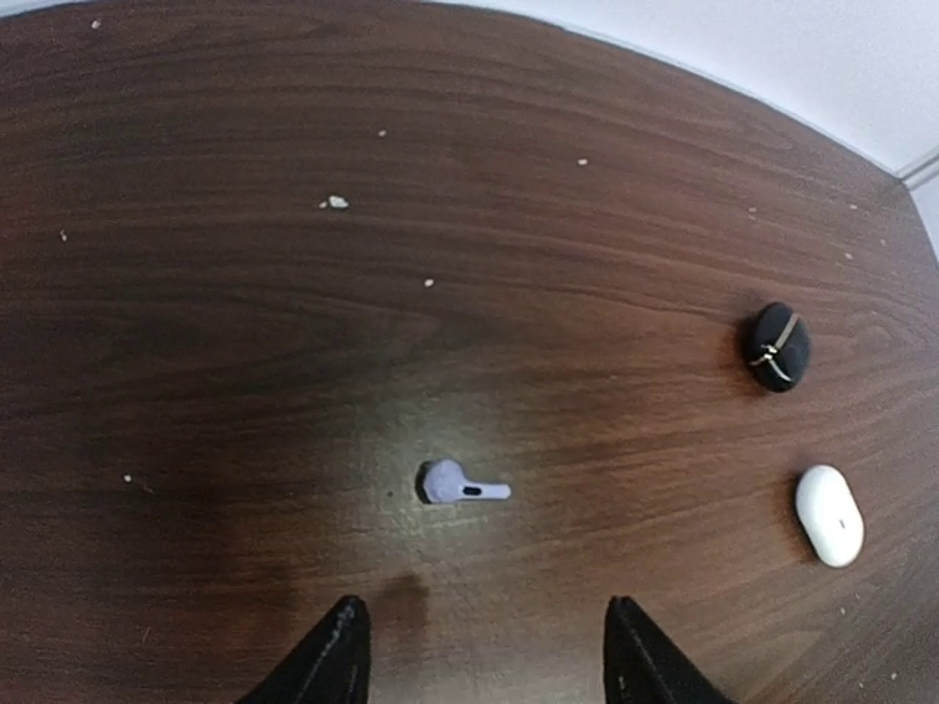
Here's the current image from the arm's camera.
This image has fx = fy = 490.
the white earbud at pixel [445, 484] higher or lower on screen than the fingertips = higher
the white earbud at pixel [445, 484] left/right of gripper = left
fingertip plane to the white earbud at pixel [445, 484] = 0.08 metres
